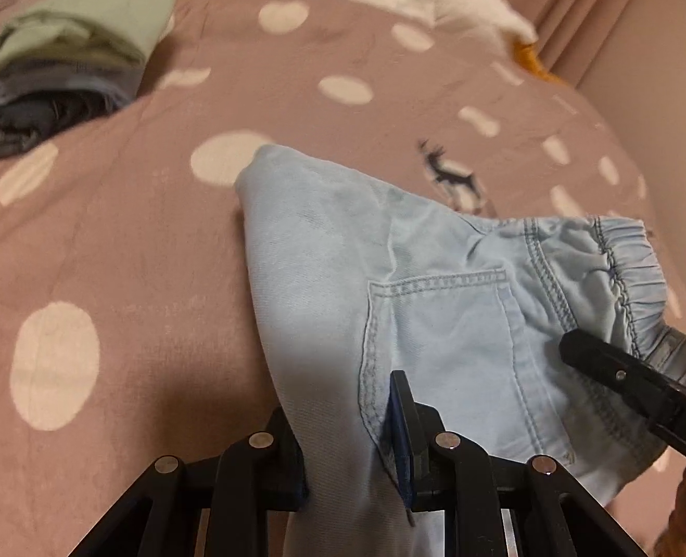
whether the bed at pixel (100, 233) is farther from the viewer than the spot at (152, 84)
No.
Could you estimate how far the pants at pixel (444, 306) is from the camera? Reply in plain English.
The pants at pixel (444, 306) sits about 137 mm away.
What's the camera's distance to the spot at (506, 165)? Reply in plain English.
I'd say 345 mm.
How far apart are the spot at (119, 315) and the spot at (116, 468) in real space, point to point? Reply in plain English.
It's about 79 mm.
